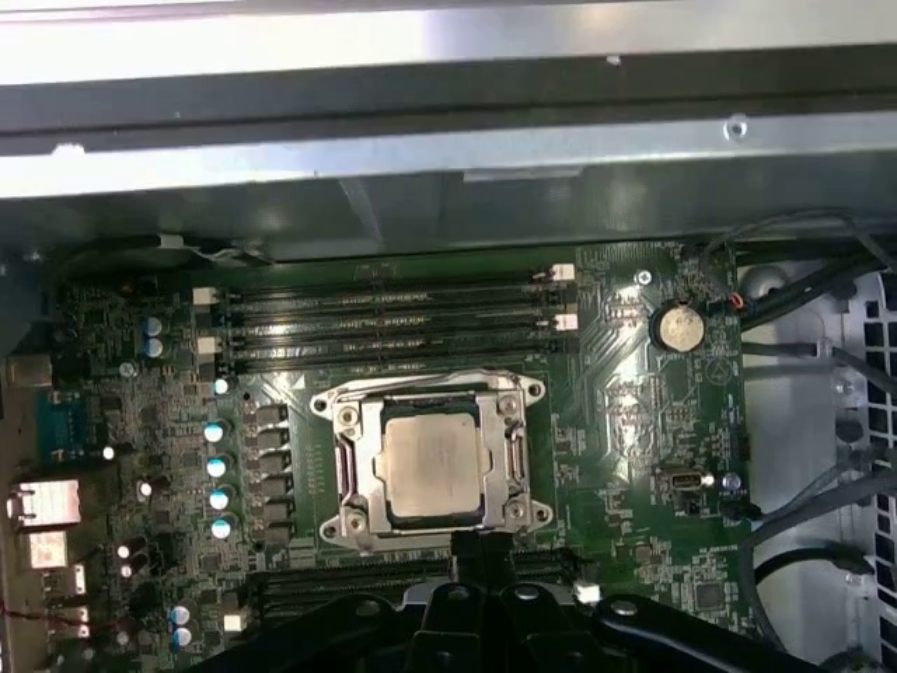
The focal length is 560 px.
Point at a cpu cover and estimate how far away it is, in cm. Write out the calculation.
Position in the image: (351, 464)
Edge pixels: (336, 468), (528, 451)
Apparent size = √((528 - 336)² + (468 - 451)²) = 193 px
Actual size ≈ 8.3 cm
Distance from the camera = focal length × actual size / apparent size = 560 × 8.3 / 193 = 24.1 cm
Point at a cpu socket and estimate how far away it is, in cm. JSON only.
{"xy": [429, 456], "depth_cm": 23.7}
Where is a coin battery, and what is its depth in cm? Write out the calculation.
Position in the image: (680, 327)
Edge pixels: (649, 326), (705, 326)
Apparent size = 705 - 649 = 56 px
Actual size ≈ 2.4 cm
Distance from the camera = focal length × actual size / apparent size = 560 × 2.4 / 56 = 24.0 cm
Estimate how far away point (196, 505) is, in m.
0.242
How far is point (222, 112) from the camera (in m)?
0.093
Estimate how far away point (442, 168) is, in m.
0.096
